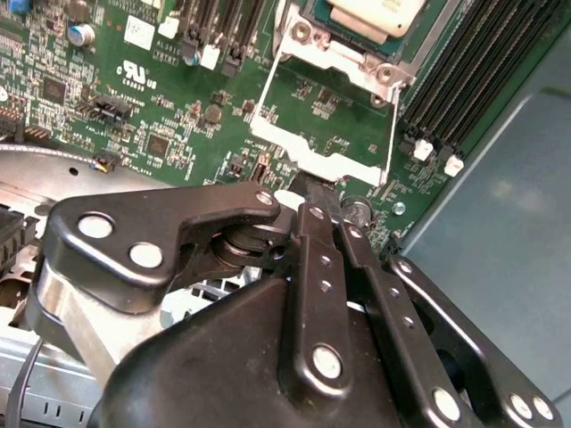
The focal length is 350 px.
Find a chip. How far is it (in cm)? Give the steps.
Position in the image: (54, 91)
Endpoints: (43, 87), (65, 94)
Size in pixels = √((65 − 43)² + (94 − 87)²) = 23 px
True size ≈ 1.1 cm
Distance from the camera = focal length × true size ÷ size in pixels = 350 × 1.1 ÷ 23 = 16.7 cm
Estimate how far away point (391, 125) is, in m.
0.190
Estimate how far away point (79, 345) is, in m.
0.068
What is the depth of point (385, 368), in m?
0.076
